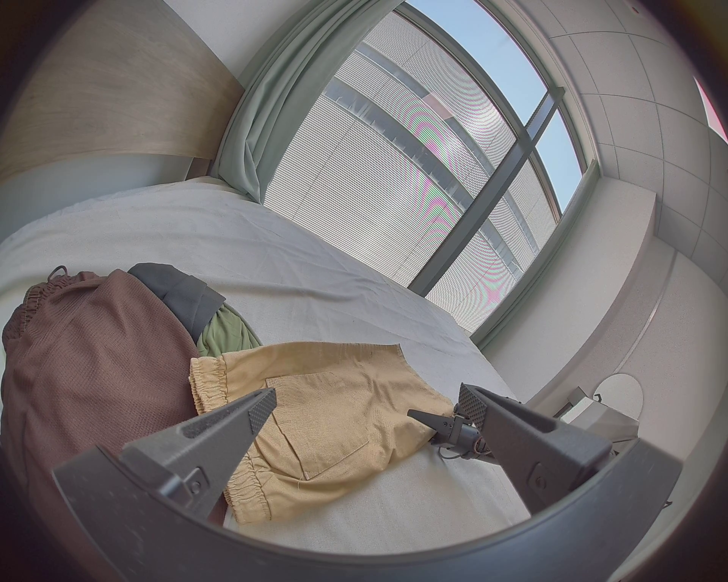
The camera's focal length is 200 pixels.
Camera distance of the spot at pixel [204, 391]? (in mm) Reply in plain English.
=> The depth of the spot at pixel [204, 391] is 132 mm.
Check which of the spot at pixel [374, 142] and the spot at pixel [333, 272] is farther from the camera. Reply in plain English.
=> Of the spot at pixel [374, 142] and the spot at pixel [333, 272], the one sitting further away is the spot at pixel [374, 142].
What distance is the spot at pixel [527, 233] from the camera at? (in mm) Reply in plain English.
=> By my estimate, the spot at pixel [527, 233] is 1499 mm from the camera.
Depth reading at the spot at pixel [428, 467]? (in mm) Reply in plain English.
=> The distance between the camera and the spot at pixel [428, 467] comes out to 263 mm.
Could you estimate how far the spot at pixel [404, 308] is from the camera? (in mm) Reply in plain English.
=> Relative to the camera, the spot at pixel [404, 308] sits at a depth of 958 mm.
